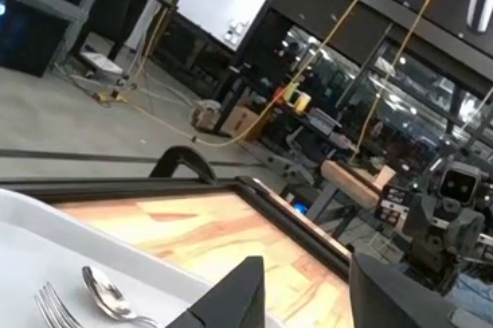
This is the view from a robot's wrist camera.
left/right + up/down from the tool axis to the silver spoon -> Slide 14 centimeters to the left and 15 centimeters down.
How far should the end effector advance along its axis to be level with the silver spoon? -> 21 centimeters ahead.
